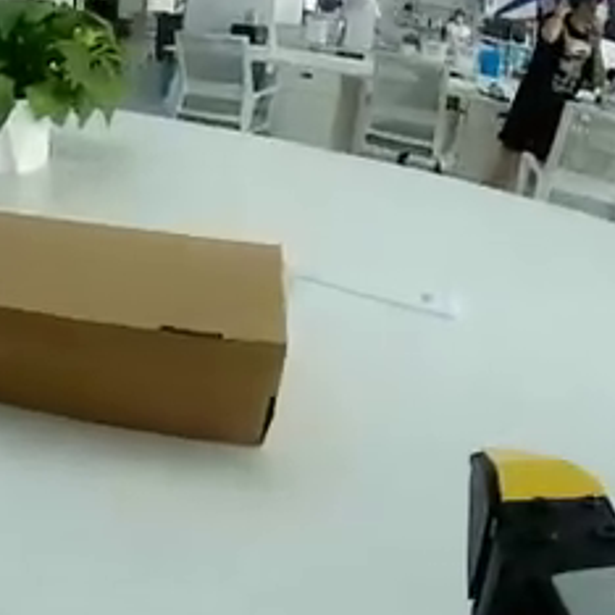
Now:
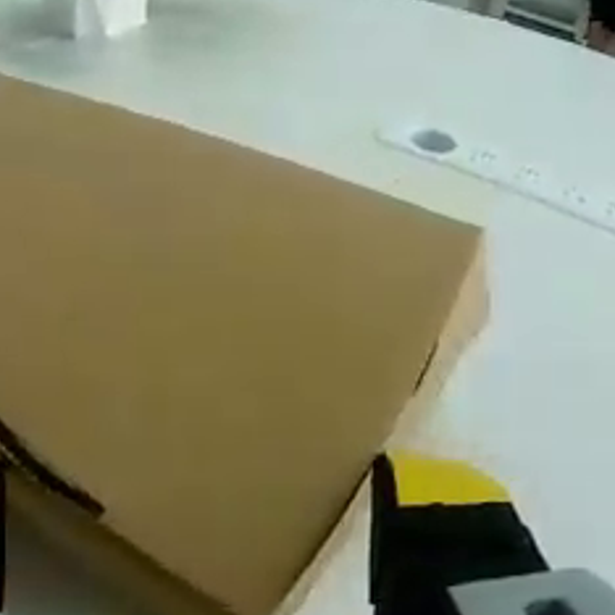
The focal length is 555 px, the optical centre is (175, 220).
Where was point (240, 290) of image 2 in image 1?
[126, 315]
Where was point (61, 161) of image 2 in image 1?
[28, 261]
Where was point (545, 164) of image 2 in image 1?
[343, 262]
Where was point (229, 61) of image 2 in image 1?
[114, 197]
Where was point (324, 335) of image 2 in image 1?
[163, 330]
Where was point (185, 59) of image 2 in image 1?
[80, 194]
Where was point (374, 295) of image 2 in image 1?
[187, 316]
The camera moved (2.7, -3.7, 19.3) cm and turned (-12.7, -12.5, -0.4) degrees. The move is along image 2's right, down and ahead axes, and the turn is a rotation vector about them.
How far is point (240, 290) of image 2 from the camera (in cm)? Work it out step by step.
In image 1: (126, 315)
Lens distortion: small
Without the rotation = (126, 315) rotated by (12.7, 12.5, 0.4) degrees = (248, 191)
Disparity in y = 191 - 290 = -99 px
Pixels from centre = 191 - 220 = -29 px
Depth = (focal length * move down - pixels from centre * move ahead) / disparity = (555 * (-3.7) - (-29) * 19.3) / (-99) = (-2053.5 - (-559.7)) / (-99) = -1493.8 / (-99) = 15.1 cm
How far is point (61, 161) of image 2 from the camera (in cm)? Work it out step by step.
In image 1: (28, 261)
Lens distortion: small
Without the rotation = (28, 261) rotated by (12.7, 12.5, 0.4) degrees = (152, 137)
Disparity in x = 152 - 61 = 91 px
Pixels from centre = 152 - 175 = -23 px
Depth = (focal length * move right - pixels from centre * move ahead) / disparity = (555 * 2.7 - (-23) * 19.3) / 91 = (1498.5 - (-443.9)) / 91 = 1942.4 / 91 = 21.3 cm
